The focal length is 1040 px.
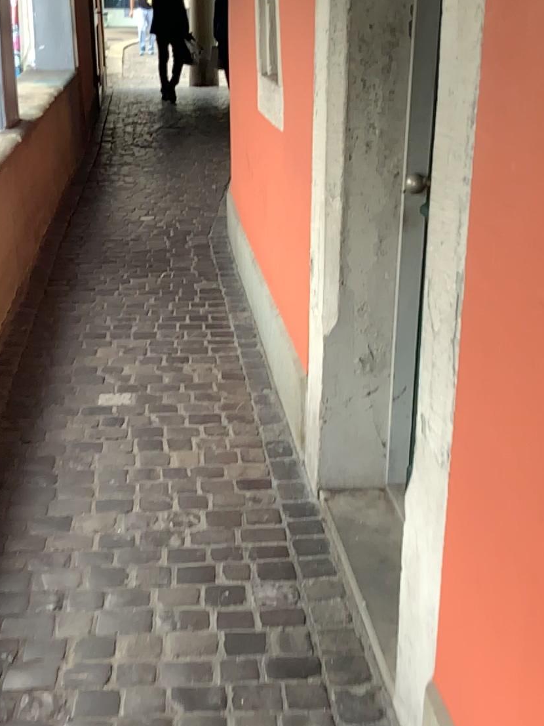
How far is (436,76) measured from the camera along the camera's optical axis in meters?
2.28

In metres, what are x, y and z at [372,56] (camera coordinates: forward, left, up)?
(2.43, -0.23, 0.71)

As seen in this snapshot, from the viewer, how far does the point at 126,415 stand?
3.32m

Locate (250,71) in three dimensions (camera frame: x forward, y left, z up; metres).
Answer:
(3.76, 0.08, 1.04)

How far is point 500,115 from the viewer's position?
1271mm

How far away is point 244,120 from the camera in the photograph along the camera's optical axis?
3.90 meters

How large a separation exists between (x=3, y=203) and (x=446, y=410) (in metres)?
3.01

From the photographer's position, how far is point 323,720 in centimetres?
198

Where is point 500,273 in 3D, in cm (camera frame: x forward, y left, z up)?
(131, -29, 11)

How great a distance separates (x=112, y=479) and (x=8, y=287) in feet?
5.08

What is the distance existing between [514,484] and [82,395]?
2.38 m

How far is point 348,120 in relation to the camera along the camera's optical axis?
246 centimetres

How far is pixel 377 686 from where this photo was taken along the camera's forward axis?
2069 mm

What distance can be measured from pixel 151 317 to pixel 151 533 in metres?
1.75

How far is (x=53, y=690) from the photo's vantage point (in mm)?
2053

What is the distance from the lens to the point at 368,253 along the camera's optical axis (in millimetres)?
2560

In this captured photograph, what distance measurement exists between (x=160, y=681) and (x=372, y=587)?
1.85ft
